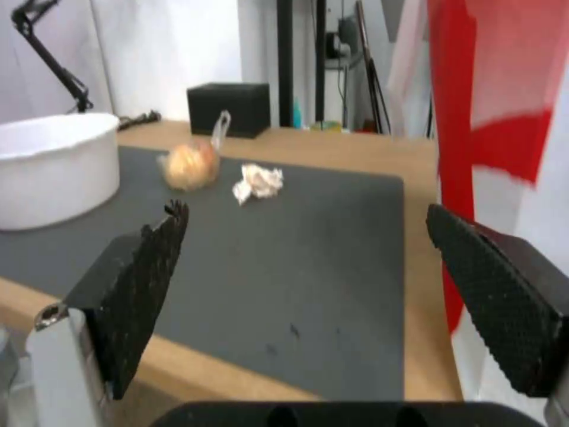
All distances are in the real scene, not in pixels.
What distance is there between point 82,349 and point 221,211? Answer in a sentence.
Point 221,211 lies at a distance from point 82,349 of about 401 millimeters.
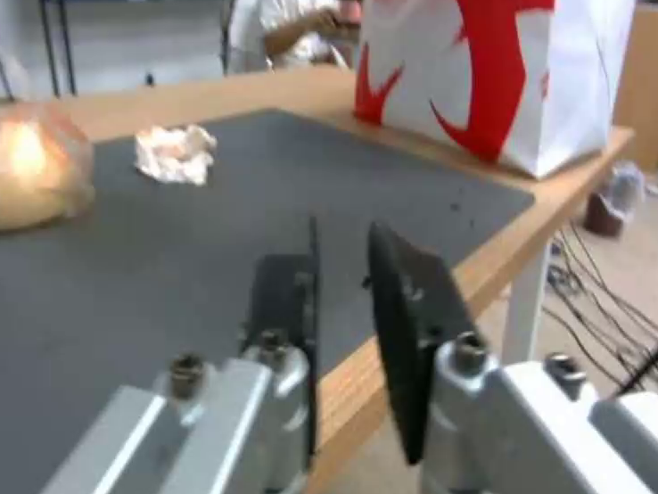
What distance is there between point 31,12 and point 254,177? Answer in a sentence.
Point 254,177 lies at a distance from point 31,12 of about 2682 millimeters.
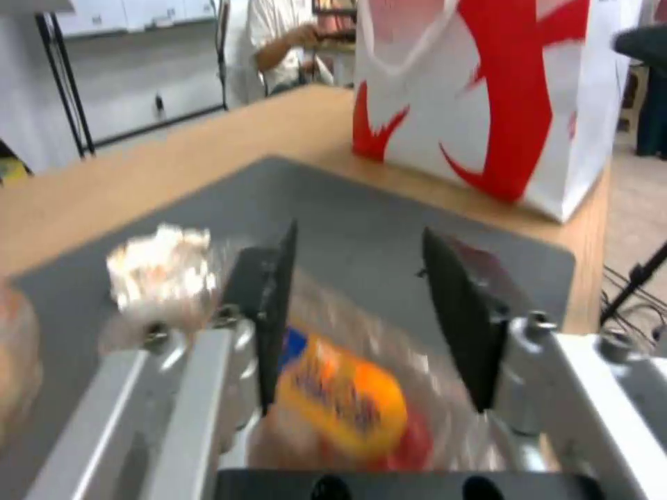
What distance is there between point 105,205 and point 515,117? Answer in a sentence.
Point 515,117 lies at a distance from point 105,205 of about 447 millimeters.
